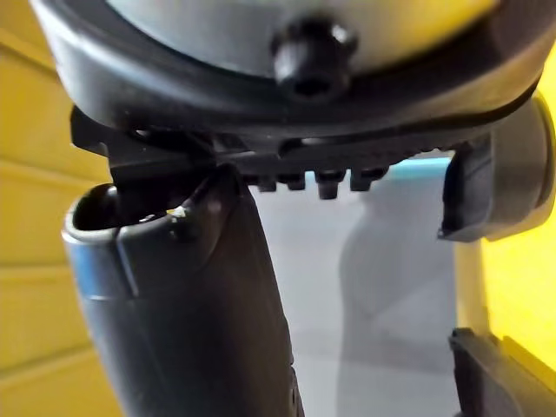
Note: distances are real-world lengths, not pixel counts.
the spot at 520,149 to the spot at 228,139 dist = 0.18 m
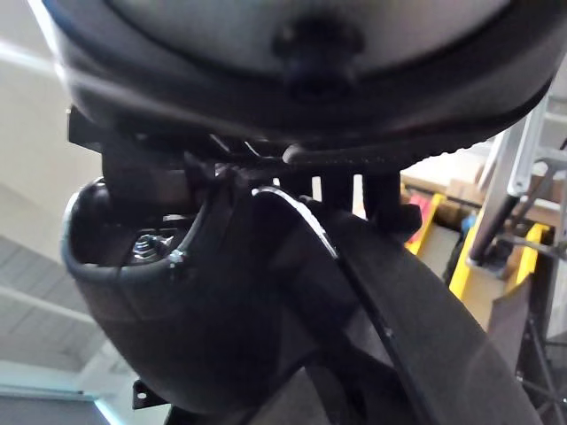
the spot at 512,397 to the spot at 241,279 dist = 0.07 m
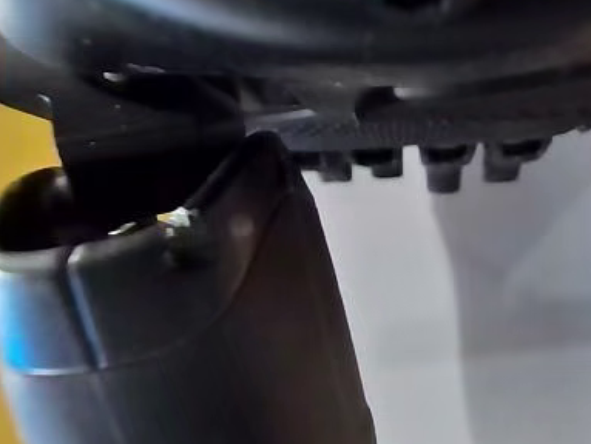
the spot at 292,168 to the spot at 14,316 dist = 0.04 m
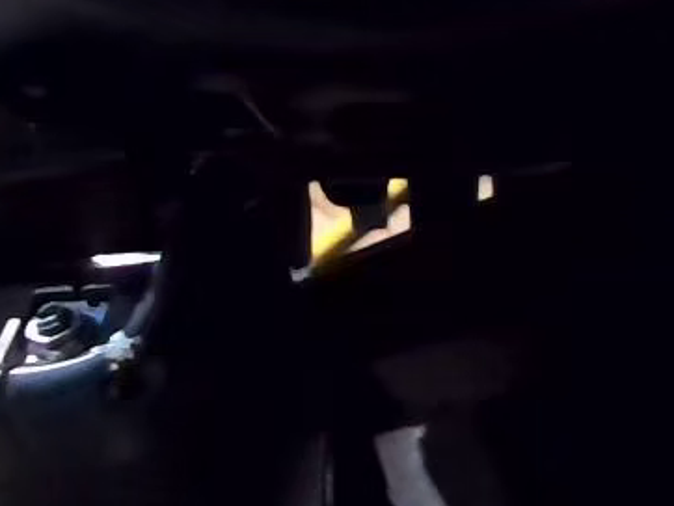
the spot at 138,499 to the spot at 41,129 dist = 0.04 m
